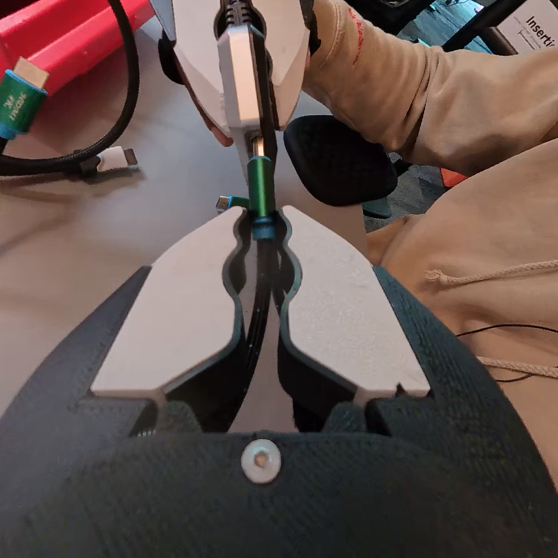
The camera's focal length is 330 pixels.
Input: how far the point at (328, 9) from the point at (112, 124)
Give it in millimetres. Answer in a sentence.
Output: A straight line from the point at (328, 9) to the point at (112, 124) would be 221 mm long.
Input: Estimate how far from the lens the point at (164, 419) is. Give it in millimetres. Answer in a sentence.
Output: The camera sees the point at (164, 419) at a depth of 61 mm.
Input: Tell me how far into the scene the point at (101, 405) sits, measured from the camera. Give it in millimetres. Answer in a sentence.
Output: The point at (101, 405) appears at a camera distance of 63 mm.
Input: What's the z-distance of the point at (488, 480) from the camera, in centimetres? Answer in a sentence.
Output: The distance from the camera to the point at (488, 480) is 5.8 cm.
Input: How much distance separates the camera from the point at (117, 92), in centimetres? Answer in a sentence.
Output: The z-distance from the camera to the point at (117, 92) is 28.6 cm.
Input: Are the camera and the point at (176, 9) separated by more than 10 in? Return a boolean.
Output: false
